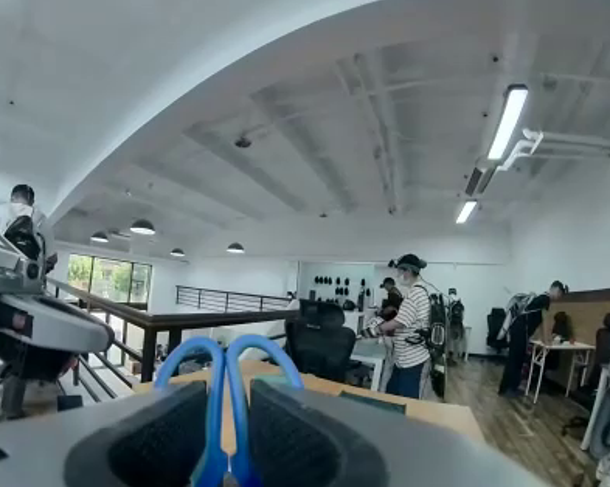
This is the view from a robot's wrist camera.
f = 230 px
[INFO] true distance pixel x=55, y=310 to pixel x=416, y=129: 400 centimetres
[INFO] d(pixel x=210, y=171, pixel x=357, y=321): 398 centimetres
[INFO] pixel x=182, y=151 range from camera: 373 centimetres
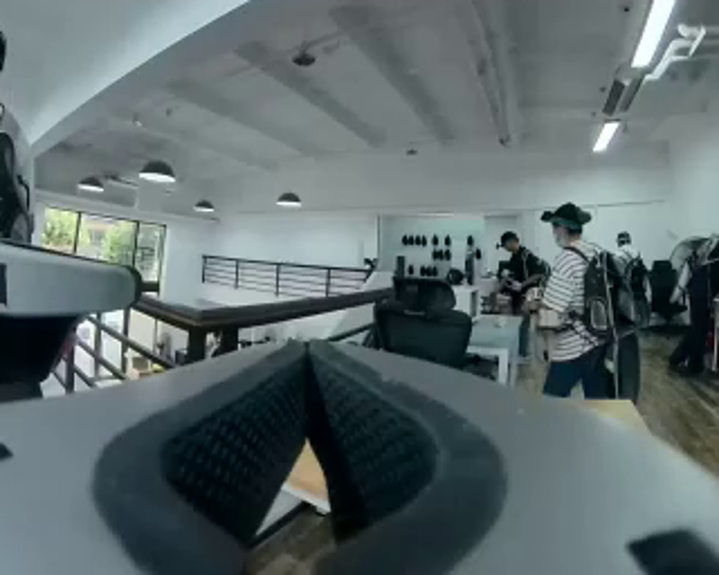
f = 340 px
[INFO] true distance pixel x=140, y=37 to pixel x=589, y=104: 552 centimetres
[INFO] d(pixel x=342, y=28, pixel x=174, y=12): 214 centimetres
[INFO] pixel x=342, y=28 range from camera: 274 centimetres
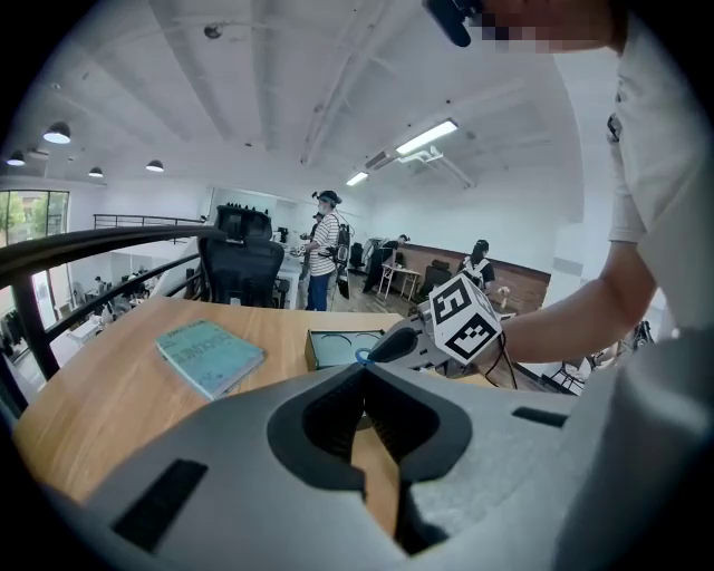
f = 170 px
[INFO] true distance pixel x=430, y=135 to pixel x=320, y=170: 429 centimetres
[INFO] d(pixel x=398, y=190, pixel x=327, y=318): 509 centimetres
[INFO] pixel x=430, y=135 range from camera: 178 centimetres
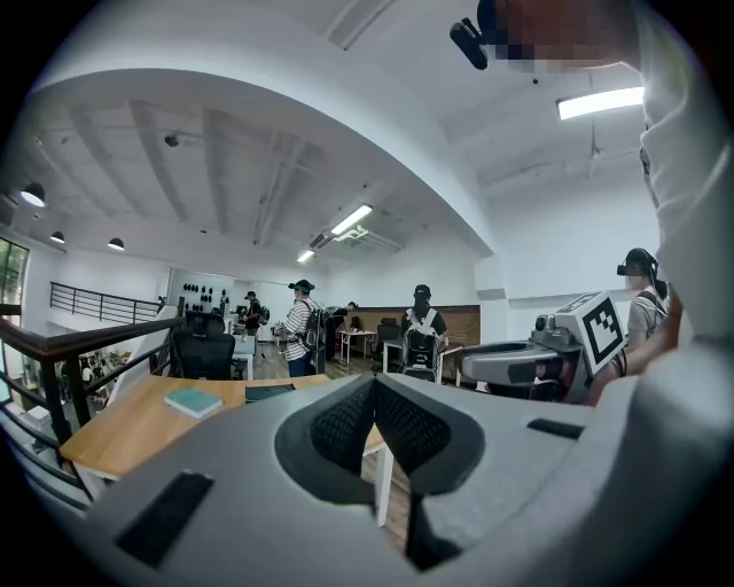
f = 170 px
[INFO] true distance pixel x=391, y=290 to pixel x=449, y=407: 411 centimetres
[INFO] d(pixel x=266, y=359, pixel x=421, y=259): 416 centimetres
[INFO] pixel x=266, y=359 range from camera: 353 centimetres
